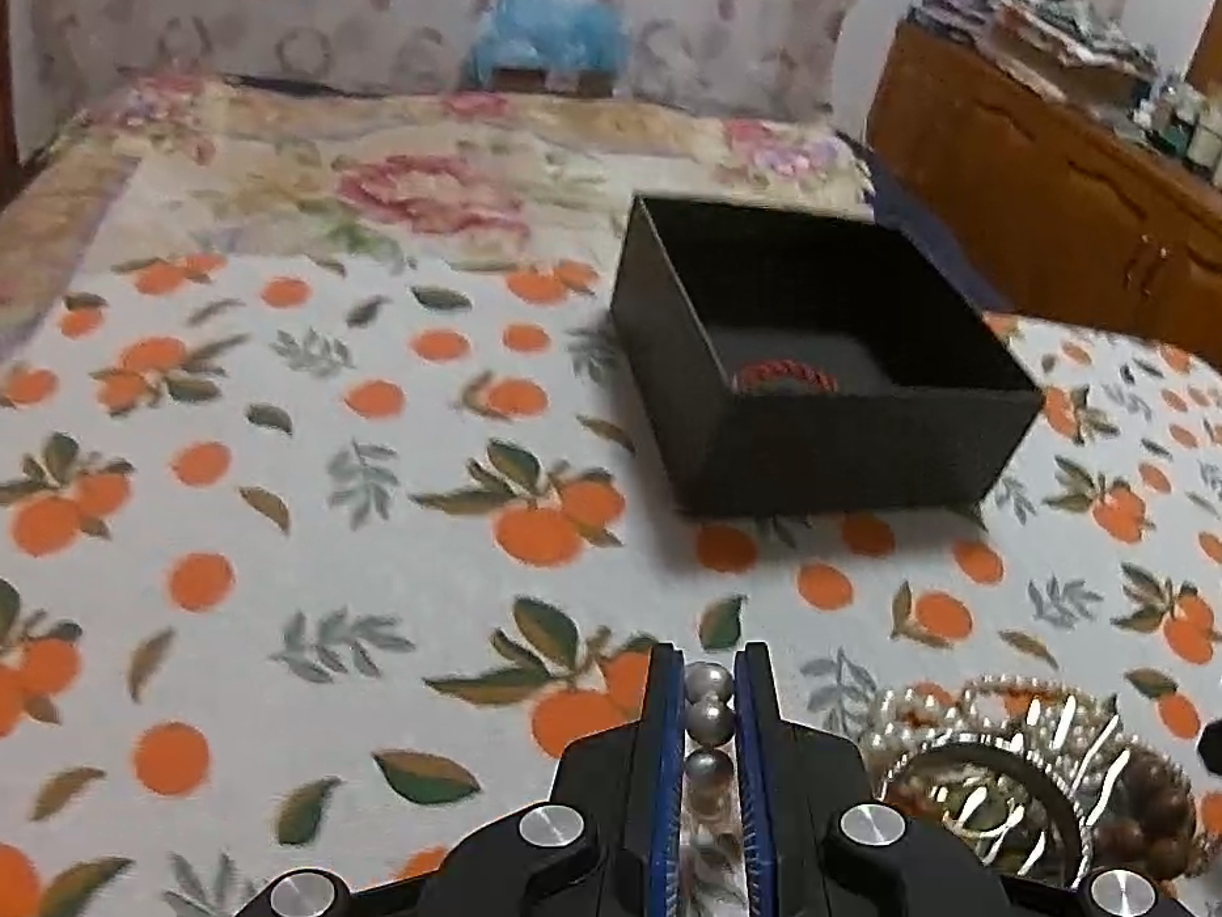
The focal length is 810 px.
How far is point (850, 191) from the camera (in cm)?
136.3
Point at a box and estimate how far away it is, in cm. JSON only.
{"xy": [802, 360], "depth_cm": 35.1}
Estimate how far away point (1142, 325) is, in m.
1.435
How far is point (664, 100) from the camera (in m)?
2.033
